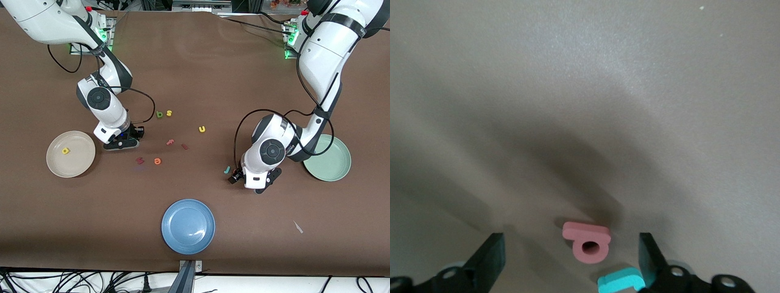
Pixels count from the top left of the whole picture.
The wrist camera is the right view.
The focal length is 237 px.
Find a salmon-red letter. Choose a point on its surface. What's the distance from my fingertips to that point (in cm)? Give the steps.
Where the fingertips would meet: at (571, 238), depth ≈ 16.4 cm
Salmon-red letter: at (586, 240), depth ≈ 15.6 cm
Forward = object depth - fingertip depth = 15.6 - 16.4 = -0.8 cm
Right of the fingertips ≈ 1.0 cm
Down from the fingertips ≈ -0.2 cm
Total distance = sqrt(forward^2 + right^2 + down^2) = sqrt((-0.8)^2 + 1.0^2 + (-0.2)^2) = 1.3 cm
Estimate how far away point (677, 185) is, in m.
0.155
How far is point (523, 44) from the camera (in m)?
0.134
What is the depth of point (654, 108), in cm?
14.3
